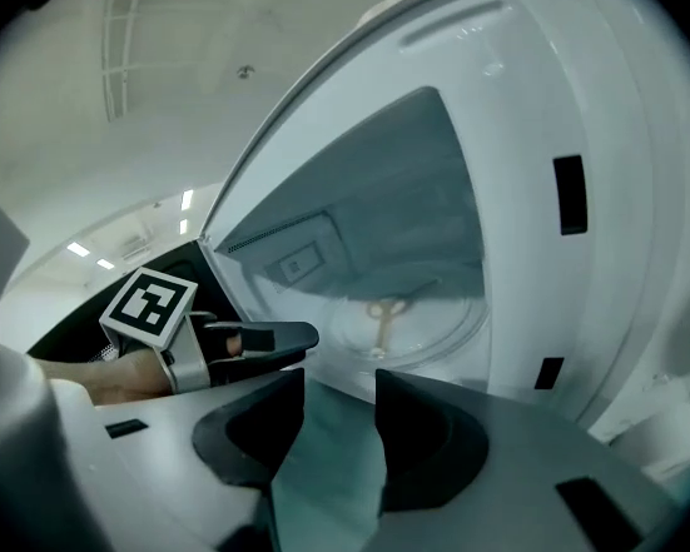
<question>Work out how far the spot at pixel (170, 252) is from the camera's viewpoint.
[1] 9cm
[2] 19cm</question>
<answer>2</answer>
<question>is the spot at pixel (386, 189) nearer to camera compared to the spot at pixel (466, 281)
[1] Yes
[2] No</question>
<answer>2</answer>
<question>How far is it from the spot at pixel (277, 109) over to the spot at pixel (347, 142) (centimetres)?</question>
<answer>4cm</answer>
